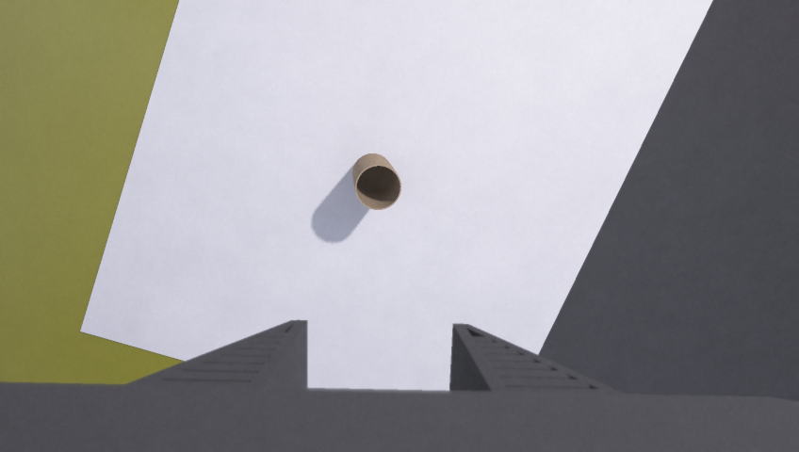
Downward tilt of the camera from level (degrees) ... 73
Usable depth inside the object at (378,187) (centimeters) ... 5.8
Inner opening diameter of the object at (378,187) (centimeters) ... 3.4
